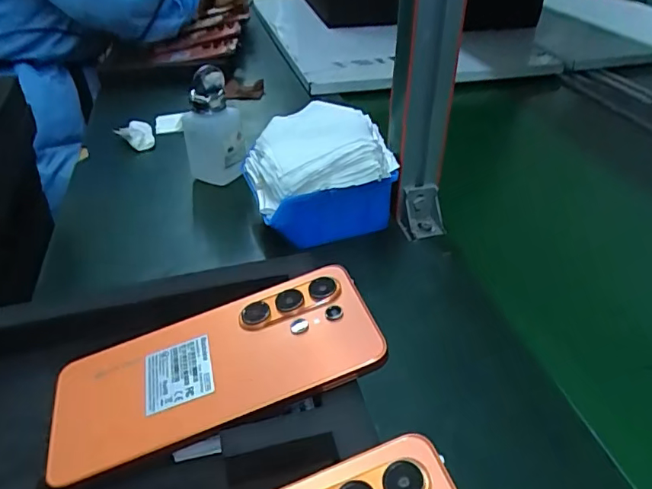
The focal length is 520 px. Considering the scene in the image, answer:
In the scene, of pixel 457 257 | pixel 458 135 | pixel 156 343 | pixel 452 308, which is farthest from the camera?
pixel 458 135

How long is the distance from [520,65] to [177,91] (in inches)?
26.66

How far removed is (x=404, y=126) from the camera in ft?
1.569

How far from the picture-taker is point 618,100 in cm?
89.6

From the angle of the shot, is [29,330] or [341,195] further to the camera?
[341,195]

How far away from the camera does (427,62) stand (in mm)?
433

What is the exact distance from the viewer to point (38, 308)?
1.025 ft

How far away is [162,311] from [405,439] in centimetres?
16.7

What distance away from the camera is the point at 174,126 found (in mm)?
740

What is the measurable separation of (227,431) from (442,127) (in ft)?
1.166

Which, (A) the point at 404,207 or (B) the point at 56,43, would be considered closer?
(A) the point at 404,207

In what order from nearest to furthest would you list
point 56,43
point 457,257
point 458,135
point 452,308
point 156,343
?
1. point 156,343
2. point 452,308
3. point 457,257
4. point 458,135
5. point 56,43

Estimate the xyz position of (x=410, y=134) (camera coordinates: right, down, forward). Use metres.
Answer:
(0.078, -0.102, 0.479)

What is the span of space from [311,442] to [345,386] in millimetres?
32

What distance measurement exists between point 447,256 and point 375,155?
11.6 centimetres

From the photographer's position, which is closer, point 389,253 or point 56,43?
point 389,253

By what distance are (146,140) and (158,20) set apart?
43.5 centimetres

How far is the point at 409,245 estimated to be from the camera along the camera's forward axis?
50.9 cm

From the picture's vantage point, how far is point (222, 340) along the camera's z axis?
0.930 feet

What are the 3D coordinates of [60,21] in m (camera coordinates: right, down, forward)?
(-0.552, -0.463, 1.073)

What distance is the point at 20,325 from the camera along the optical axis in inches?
11.99

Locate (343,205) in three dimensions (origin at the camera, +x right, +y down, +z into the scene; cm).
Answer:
(1.6, -3.7, 48.2)

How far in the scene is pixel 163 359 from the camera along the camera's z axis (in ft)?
0.908
